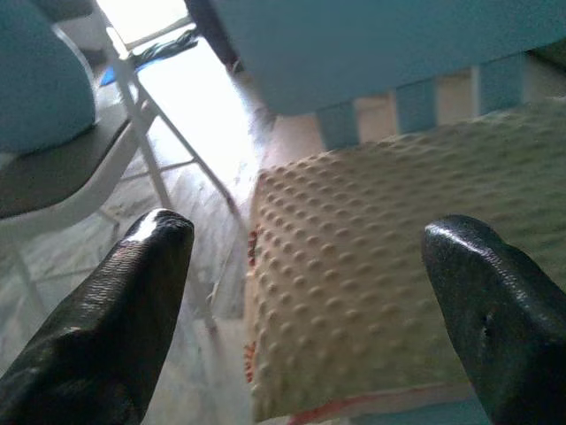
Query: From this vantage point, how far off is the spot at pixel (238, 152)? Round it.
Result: Around 47 in
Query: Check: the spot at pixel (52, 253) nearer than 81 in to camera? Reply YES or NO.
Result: YES
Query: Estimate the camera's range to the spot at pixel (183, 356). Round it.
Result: Around 30 in
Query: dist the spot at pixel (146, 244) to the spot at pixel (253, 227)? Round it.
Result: Around 12 in
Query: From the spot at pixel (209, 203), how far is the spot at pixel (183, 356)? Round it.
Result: Around 17 in
